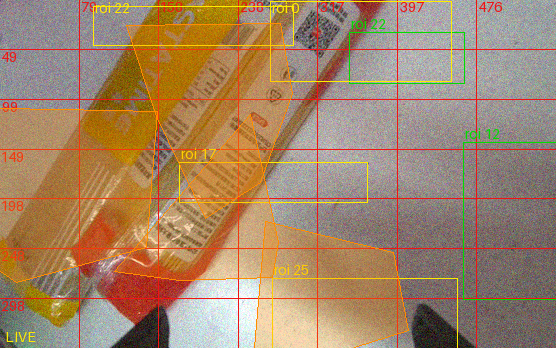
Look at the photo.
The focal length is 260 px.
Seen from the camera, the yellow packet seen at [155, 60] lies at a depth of 0.20 m.
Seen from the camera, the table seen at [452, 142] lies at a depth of 0.16 m.
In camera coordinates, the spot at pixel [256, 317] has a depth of 0.17 m.
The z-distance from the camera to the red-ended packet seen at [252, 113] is 0.17 m.
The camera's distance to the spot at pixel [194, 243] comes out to 0.17 m.
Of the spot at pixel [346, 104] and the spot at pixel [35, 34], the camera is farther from the spot at pixel [35, 34].
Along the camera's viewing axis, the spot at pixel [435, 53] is 0.17 m out.
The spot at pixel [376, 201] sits 0.16 m from the camera.
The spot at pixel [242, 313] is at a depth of 0.18 m.
